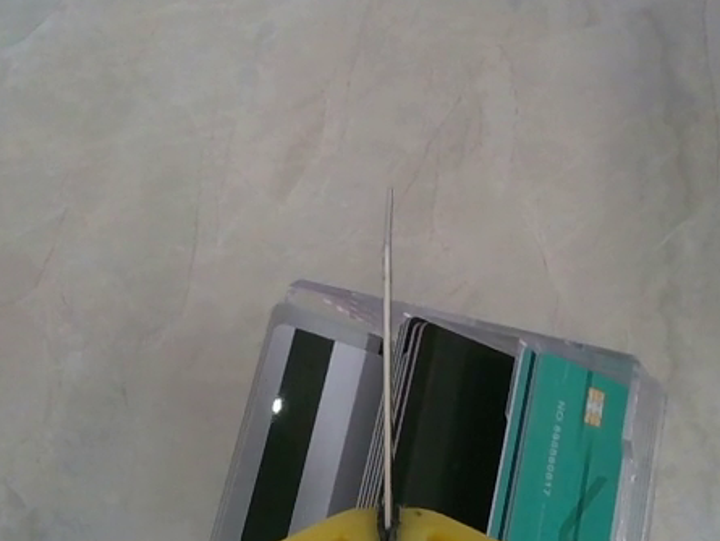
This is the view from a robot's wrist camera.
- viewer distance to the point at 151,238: 26.9 cm
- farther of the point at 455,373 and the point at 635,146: the point at 635,146
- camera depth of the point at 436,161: 25.5 cm
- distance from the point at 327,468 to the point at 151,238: 14.5 cm
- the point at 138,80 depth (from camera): 29.7 cm
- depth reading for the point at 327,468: 16.7 cm
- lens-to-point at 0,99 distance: 30.9 cm
